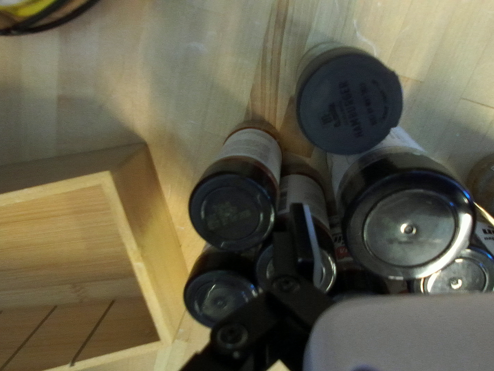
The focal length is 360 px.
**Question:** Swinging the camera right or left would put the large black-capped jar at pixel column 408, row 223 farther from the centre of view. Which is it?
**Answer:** Left.

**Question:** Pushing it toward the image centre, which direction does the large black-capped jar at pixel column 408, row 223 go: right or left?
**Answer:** Left.

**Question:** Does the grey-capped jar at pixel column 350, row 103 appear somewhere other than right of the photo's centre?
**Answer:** No.

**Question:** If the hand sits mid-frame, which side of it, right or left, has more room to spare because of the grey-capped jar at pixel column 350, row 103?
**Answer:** Left.

